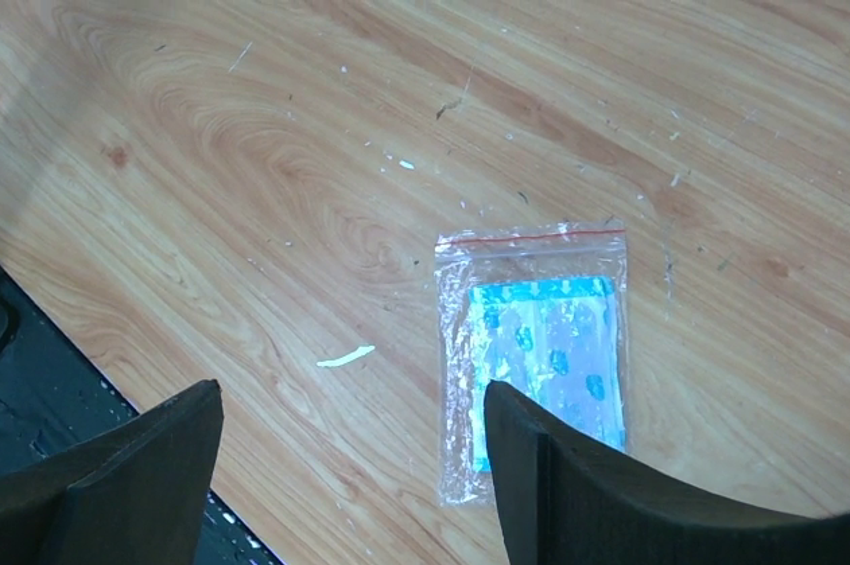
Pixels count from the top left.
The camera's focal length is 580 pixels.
range to the teal packet at (528, 281) from gripper tips: 15.5 centimetres.
